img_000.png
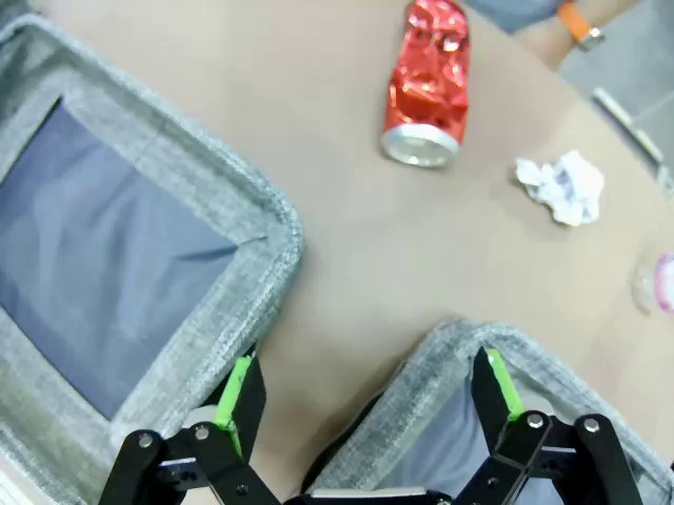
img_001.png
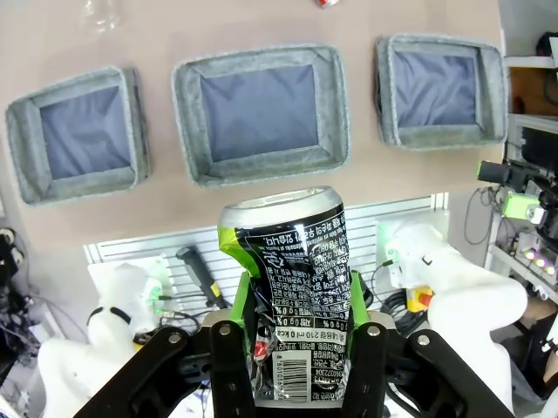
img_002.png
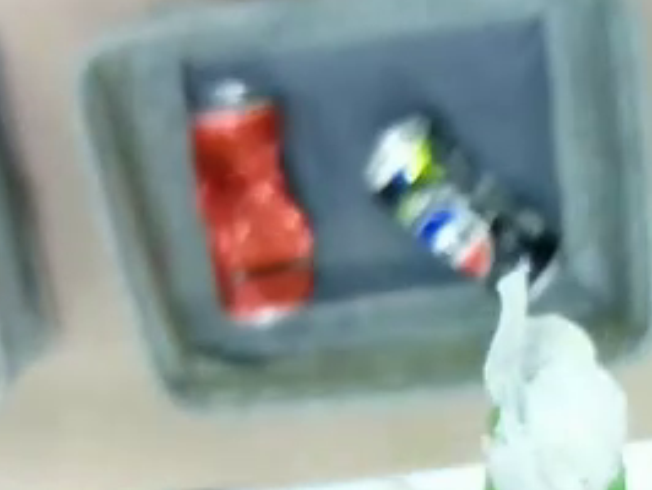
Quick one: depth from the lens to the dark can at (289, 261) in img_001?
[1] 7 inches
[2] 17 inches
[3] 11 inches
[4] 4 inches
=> 4
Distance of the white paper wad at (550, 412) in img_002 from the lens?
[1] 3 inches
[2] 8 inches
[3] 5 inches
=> 3
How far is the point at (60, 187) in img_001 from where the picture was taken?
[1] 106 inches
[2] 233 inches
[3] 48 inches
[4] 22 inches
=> 4
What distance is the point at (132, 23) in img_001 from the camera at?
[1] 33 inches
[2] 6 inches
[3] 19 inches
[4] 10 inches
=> 3
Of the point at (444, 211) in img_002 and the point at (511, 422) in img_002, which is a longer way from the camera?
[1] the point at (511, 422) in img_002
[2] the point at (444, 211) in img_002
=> 2
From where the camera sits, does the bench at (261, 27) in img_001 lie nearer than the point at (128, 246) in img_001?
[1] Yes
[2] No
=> 1
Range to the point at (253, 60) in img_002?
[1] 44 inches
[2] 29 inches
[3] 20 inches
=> 3
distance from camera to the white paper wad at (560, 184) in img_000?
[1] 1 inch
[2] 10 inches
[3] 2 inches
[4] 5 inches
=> 2
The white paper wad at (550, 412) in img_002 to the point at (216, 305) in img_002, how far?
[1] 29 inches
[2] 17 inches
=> 2
